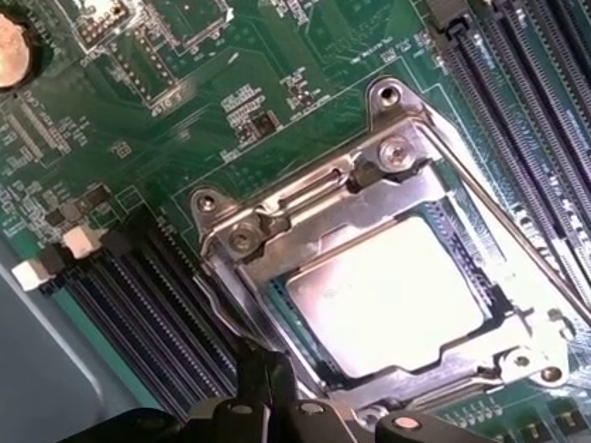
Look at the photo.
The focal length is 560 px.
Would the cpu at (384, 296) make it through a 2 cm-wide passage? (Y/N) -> N.
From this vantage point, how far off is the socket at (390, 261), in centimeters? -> 14.7 cm.
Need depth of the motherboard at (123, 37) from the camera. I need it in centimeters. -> 14.5 cm.
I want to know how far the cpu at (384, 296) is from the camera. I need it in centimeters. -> 15.1 cm.
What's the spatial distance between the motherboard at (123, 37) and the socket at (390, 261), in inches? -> 3.6 in.
